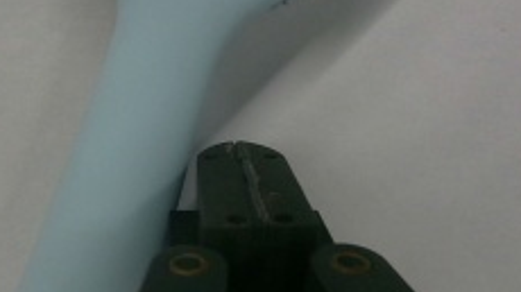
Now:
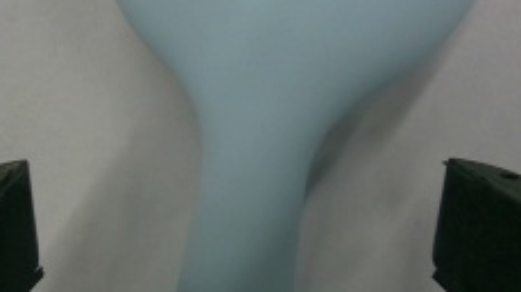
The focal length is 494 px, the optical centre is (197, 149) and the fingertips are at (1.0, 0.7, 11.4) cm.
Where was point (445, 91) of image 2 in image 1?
[381, 45]
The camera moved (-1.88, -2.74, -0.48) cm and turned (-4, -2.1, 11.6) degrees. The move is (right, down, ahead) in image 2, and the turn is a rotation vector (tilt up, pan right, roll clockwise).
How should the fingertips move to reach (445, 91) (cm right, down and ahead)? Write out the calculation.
Same point in image 1: (381, 45)
Lens distortion: small
With the camera's turn undone = (381, 45) rotated by (4, 2.1, -11.6) degrees = (377, -31)
Parallax in y = -31 - 91 = -122 px
Pixels from centre = -31 - 149 = -180 px
Depth = (focal length · move down - pixels from centre · move ahead) / parallax = (494 · (-2.74) - (-180) · (-0.48)) / (-122) = (-1353.56 - 86.4) / (-122) = -1439.96 / (-122) = 11.8 cm
Right of the camera = (x - centre x) · depth / focal length = (445 - 197) · 11.8 / 494 = 5.9 cm
Down from the camera = (y - centre y) · depth / focal length = (91 - 149) · 11.8 / 494 = -1.4 cm
Offset = (right, down, depth) - fingertips = (5.9, -1.4, 11.8) - (1.0, 0.7, 11.4) = (4.9, -2.1, 0.4) cm
If I closed now, would that point be between the fingertips? no
